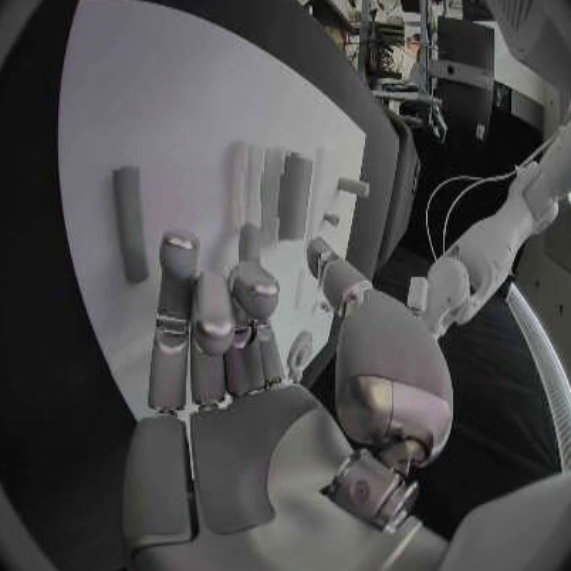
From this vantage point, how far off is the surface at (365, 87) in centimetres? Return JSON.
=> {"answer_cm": 23}
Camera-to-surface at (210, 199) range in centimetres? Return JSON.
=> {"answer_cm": 12}
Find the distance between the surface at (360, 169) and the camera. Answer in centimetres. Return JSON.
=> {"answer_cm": 29}
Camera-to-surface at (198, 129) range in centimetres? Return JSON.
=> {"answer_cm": 9}
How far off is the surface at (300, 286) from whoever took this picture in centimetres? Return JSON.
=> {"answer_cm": 25}
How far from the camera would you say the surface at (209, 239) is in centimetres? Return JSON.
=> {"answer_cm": 13}
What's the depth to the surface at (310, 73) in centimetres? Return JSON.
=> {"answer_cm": 14}
